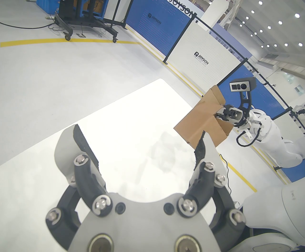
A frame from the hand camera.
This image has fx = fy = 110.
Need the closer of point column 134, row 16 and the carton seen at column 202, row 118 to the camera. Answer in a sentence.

Between point column 134, row 16 and the carton seen at column 202, row 118, the one more in the foreground is the carton seen at column 202, row 118.

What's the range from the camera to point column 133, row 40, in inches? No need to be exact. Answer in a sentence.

Relative to the camera, point column 133, row 40 sits at a depth of 110 inches.

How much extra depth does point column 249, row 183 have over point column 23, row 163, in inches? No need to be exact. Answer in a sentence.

How much farther point column 249, row 183 is than point column 23, row 163 from the camera: 64 inches.

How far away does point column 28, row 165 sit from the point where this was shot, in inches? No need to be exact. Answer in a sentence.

Point column 28, row 165 has a depth from the camera of 9 inches.

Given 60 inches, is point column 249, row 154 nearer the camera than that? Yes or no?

no

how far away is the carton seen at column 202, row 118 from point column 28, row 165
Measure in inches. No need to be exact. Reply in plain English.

Straight-line distance, point column 28, row 165 to the carton seen at column 202, row 118: 16 inches.

